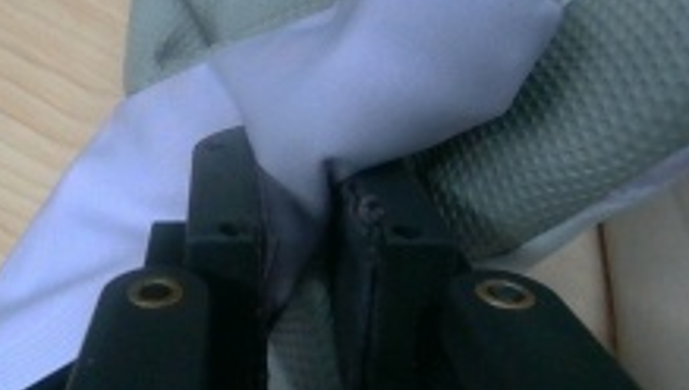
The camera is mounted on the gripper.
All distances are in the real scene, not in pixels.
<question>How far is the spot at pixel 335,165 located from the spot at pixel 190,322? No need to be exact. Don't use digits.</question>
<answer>Four centimetres</answer>
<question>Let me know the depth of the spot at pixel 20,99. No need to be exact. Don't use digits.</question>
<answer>Twenty centimetres</answer>
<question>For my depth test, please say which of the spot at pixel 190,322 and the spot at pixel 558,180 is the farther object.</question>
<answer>The spot at pixel 558,180</answer>
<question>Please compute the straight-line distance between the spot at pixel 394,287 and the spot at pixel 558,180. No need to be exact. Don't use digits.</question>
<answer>Three centimetres</answer>
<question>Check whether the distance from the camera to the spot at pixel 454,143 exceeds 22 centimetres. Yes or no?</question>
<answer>No</answer>
